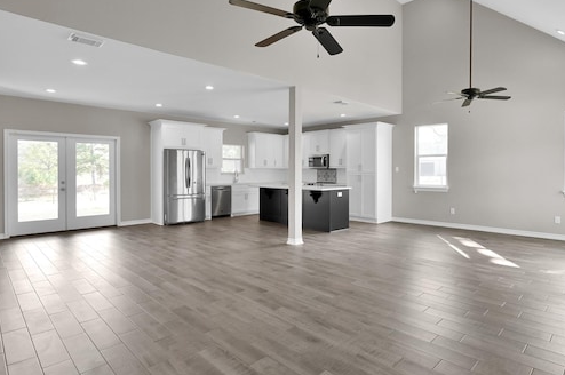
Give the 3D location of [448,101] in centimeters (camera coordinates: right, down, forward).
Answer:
(354, -183, 680)

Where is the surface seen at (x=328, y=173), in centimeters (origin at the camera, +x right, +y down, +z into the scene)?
(137, -42, 968)

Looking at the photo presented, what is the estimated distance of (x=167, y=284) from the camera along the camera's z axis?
3.84 meters

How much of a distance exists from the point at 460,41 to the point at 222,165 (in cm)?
653

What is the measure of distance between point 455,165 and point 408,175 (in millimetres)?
1128

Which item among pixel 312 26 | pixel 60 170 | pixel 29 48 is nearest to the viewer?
pixel 312 26

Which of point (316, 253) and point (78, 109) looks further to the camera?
point (78, 109)

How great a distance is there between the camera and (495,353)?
2.19m

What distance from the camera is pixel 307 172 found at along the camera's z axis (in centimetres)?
1032

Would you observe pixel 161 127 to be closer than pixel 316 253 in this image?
No

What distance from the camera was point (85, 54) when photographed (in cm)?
425

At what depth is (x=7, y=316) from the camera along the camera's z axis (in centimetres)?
316

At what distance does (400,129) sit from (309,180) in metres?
3.41

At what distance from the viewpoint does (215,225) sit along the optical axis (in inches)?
313

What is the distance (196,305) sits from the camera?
3.21 meters

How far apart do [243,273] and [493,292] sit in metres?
2.74

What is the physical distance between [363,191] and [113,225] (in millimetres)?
5738

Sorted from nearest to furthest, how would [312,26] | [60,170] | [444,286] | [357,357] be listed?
[357,357], [312,26], [444,286], [60,170]

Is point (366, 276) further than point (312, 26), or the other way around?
point (366, 276)

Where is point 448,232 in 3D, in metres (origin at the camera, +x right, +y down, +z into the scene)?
(3.32, 0.90, 6.48)

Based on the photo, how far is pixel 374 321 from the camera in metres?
2.73

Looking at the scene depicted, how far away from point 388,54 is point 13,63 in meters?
6.58

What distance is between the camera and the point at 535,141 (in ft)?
18.9
